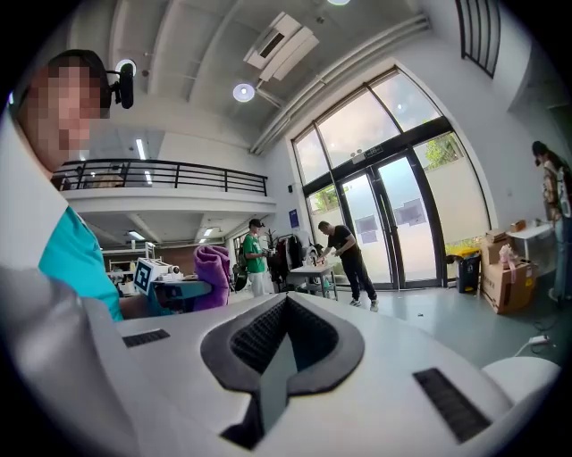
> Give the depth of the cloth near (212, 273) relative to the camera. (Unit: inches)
8.8 in
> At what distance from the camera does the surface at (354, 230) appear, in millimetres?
2509 mm
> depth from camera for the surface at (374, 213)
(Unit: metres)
2.213 m
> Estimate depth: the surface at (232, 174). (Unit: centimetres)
337.0 cm
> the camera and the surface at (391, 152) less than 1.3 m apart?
no
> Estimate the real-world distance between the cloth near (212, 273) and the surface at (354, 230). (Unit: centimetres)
269.9 cm
